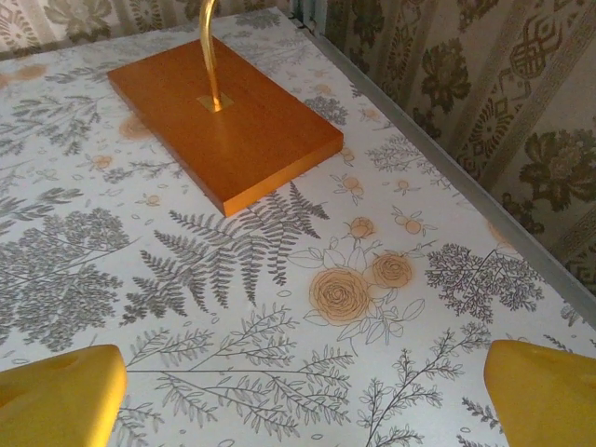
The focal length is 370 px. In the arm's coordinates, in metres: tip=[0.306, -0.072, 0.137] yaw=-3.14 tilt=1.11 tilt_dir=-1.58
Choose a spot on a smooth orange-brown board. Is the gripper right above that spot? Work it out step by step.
Smooth orange-brown board: at (223, 116)
Spot straight below the gripper: (301, 435)
Gap right in the picture ≈ -0.064 m
Gap up in the picture ≈ 0.240 m
Picture right, in the arm's axes = (cos(yaw), sin(yaw)) = (cos(-3.14), sin(-3.14)) = (-1.000, -0.002)
Picture up, in the arm's axes = (-sin(yaw), cos(yaw)) = (0.002, -1.000)
Move = gap right × picture right + gap up × picture up = -0.064 × (-1.000, -0.002) + 0.240 × (0.002, -1.000) = (0.064, -0.240) m
Goal = tip + move = (0.306, -0.072) + (0.064, -0.240) = (0.370, -0.312) m
Length of the move = √(0.064² + (-0.240)²) = 0.248 m
Lined up (within 0.02 m)? 0.248 ≥ 0.02, so no
